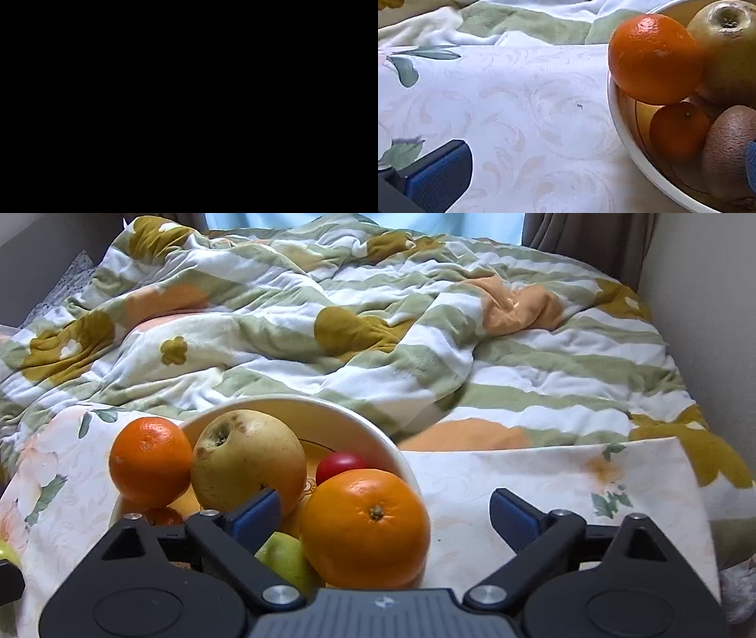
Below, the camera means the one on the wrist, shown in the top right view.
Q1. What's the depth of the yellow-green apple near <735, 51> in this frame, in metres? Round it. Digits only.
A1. 0.26

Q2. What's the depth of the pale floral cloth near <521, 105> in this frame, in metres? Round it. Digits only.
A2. 0.30

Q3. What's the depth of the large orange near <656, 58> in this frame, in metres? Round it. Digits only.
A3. 0.24

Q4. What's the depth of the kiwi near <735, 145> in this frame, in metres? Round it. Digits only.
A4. 0.22

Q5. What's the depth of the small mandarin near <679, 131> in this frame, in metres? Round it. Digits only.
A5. 0.25

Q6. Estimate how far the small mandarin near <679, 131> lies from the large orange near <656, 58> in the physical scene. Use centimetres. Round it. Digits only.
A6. 5

